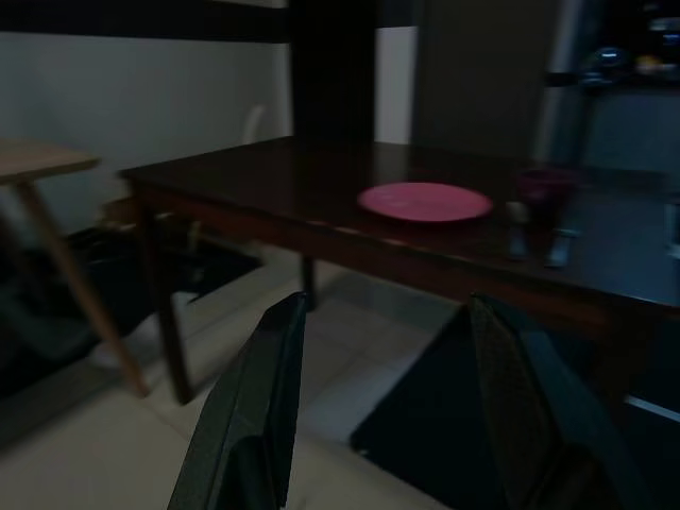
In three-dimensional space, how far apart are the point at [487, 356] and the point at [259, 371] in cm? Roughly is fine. 5
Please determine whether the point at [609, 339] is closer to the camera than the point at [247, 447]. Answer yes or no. no
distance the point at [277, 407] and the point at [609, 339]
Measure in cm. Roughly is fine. 49
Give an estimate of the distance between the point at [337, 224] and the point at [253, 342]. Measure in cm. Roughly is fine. 53
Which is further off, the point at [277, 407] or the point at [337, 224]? point at [337, 224]
